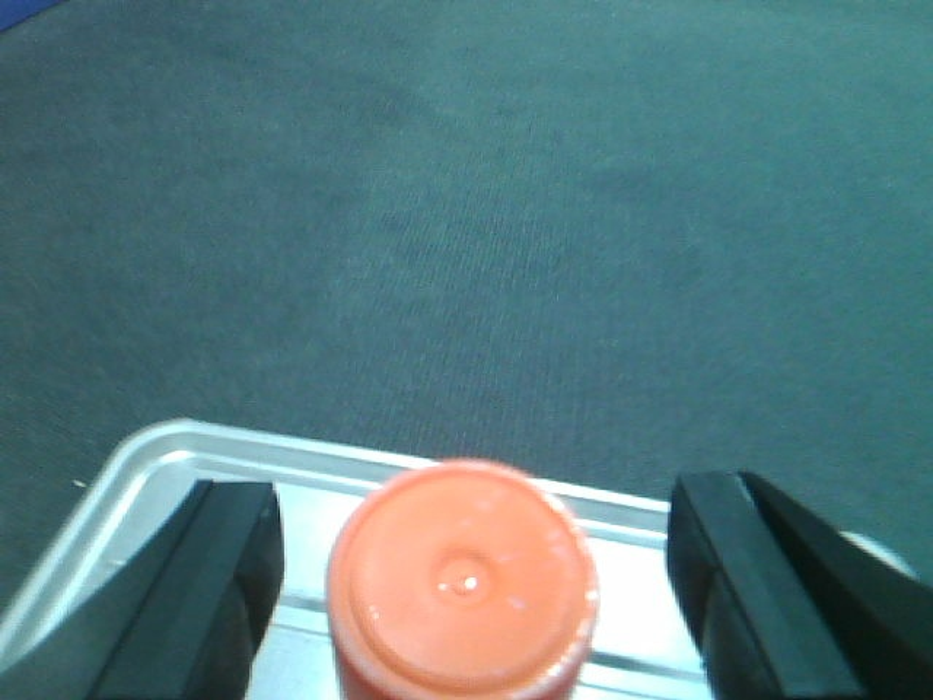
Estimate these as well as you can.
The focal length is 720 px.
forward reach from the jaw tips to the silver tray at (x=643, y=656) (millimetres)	43
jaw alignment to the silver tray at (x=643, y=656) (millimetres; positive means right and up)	[46, -77]
